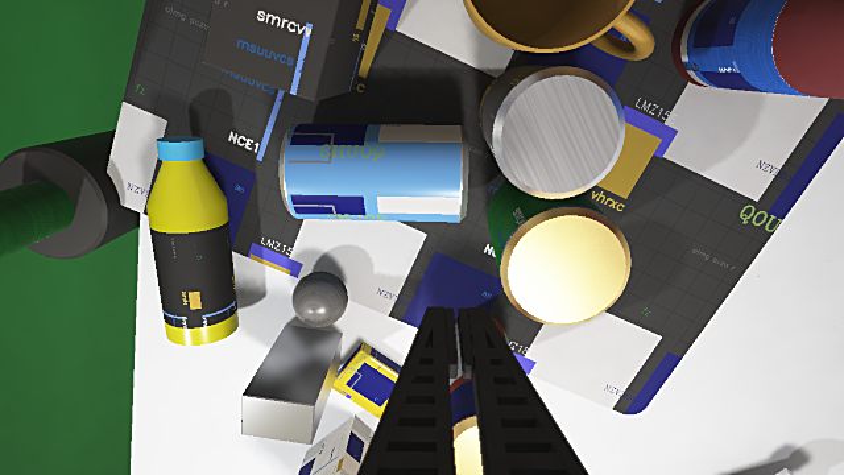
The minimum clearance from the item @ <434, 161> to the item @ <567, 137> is 1.0cm.
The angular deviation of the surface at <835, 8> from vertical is 24°.
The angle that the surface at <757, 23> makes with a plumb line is 0°.
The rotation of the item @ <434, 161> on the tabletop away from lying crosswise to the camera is 0°.
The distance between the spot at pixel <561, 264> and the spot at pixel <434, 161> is 10.0cm.
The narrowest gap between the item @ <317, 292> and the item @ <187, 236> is 4.6cm.
